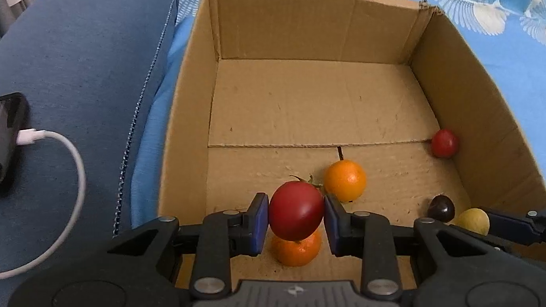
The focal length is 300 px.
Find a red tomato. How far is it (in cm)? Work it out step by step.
Position in the image: (295, 208)
Endpoints: (296, 180), (296, 241)
Span in pixels = 241 − 180 = 61 px
Physical span ≈ 3.1 cm
Depth = focal length × physical span / span in pixels = 300 × 3.1 / 61 = 15.2 cm
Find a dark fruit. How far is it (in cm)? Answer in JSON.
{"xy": [440, 210], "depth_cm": 24.9}
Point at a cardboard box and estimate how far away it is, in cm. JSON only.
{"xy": [289, 76], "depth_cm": 36.1}
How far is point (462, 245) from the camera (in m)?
0.077
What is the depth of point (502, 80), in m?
0.447
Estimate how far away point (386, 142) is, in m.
0.317
